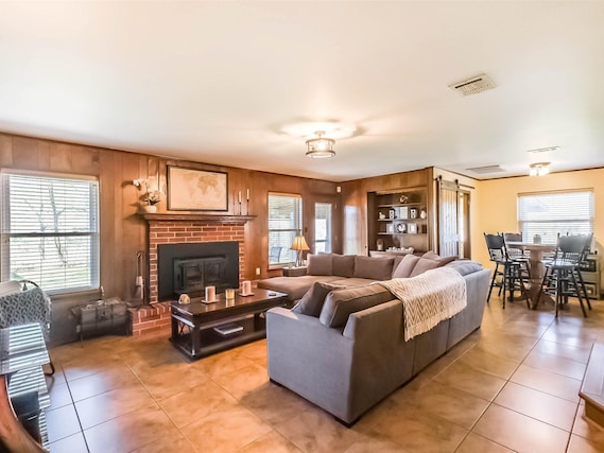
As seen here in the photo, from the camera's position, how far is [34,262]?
12.0 ft

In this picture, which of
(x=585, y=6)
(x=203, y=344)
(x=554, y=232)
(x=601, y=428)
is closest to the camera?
(x=585, y=6)

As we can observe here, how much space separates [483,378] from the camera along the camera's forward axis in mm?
2628

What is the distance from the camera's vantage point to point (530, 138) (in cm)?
369

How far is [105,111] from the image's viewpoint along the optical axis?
2.84 m

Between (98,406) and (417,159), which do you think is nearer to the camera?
(98,406)

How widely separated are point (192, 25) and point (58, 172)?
3.10 metres

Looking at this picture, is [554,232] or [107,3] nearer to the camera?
[107,3]

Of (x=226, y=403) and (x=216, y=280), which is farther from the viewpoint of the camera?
(x=216, y=280)

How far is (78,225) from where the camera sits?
3.92 meters

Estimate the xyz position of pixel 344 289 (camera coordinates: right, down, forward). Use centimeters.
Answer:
(32, 47, 236)

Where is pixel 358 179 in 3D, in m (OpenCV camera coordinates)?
(1.24, -1.02, 6.85)

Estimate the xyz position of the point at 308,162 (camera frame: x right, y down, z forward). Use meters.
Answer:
(0.11, -1.03, 5.09)

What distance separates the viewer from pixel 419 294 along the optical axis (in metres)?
2.55

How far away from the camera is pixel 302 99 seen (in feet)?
8.42

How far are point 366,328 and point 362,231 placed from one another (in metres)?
4.89

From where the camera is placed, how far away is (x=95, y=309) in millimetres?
3671

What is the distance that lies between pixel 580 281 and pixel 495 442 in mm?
4359

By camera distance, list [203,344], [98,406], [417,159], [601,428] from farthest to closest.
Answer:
[417,159], [203,344], [98,406], [601,428]

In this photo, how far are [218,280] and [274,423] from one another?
10.5 feet

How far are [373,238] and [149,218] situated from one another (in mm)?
4423

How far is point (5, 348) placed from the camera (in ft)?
7.32

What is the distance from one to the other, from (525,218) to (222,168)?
6102 millimetres
